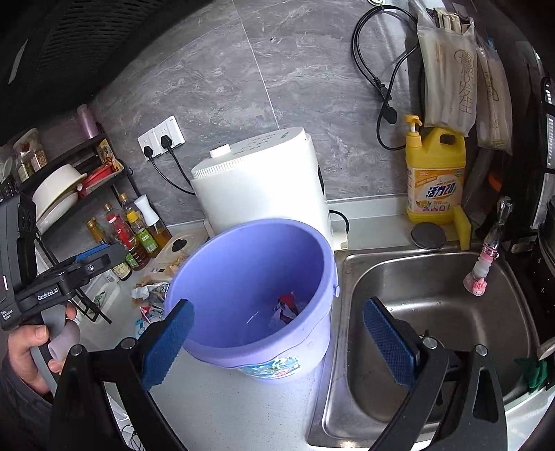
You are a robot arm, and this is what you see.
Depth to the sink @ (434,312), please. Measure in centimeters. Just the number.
37.3

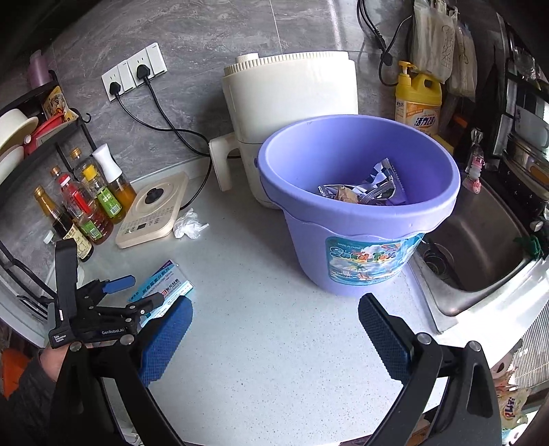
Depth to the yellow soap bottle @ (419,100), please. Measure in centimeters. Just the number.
33.6

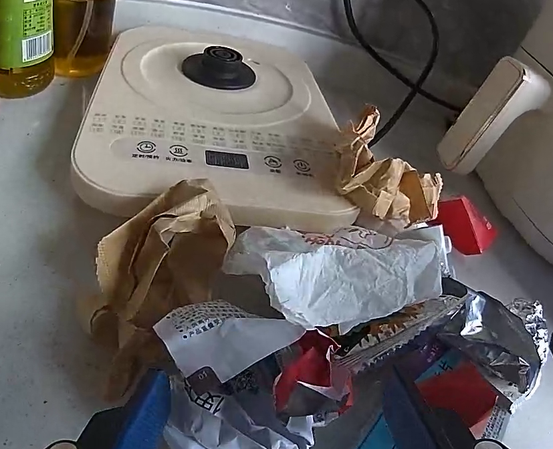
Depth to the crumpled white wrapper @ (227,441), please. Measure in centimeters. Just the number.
10.9

